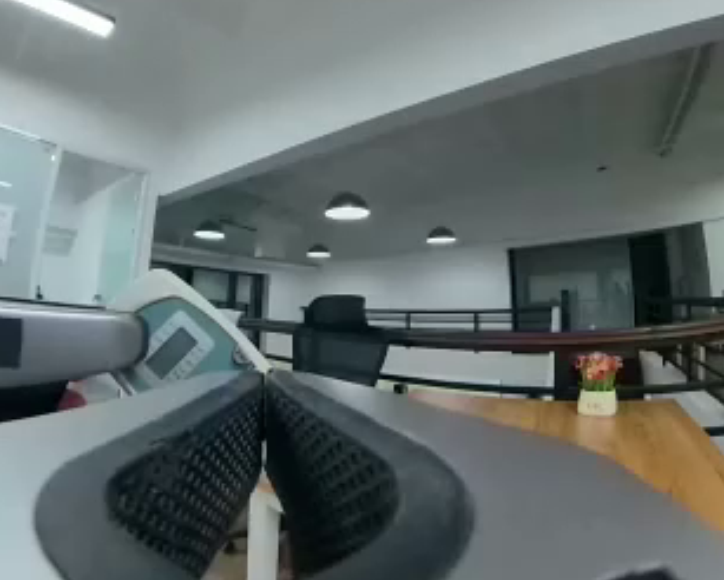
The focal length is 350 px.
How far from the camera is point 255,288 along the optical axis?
7.082 metres

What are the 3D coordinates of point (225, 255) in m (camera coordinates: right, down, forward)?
(-2.474, -0.561, 6.213)

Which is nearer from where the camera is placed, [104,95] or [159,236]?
[104,95]

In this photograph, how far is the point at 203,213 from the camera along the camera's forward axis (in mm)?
5935

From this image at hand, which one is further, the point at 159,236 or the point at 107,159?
the point at 159,236

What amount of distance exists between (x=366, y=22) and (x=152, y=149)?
2.642 metres

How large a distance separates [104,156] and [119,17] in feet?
4.782

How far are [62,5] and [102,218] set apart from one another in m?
2.593

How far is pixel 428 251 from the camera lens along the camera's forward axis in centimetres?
792.8

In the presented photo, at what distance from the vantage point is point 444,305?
25.714ft

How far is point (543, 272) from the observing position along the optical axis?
717.2cm

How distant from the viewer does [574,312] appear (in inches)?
269.31

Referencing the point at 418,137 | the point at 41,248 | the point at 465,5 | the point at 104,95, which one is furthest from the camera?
the point at 418,137

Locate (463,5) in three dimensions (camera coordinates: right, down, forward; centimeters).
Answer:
(68.3, -154.6, 166.2)

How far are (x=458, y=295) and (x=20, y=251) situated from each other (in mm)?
7369

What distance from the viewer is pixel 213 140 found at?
2869 mm

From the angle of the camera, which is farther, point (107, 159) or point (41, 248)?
point (107, 159)

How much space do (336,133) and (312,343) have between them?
129.6 centimetres

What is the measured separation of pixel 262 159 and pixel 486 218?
220.61 inches

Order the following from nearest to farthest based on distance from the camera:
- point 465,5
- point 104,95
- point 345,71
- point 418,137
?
point 465,5, point 345,71, point 104,95, point 418,137

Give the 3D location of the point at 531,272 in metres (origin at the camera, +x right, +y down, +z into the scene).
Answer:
(3.399, -0.246, 7.277)

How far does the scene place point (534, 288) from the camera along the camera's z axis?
23.830 ft

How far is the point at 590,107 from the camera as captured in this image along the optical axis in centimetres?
435.9
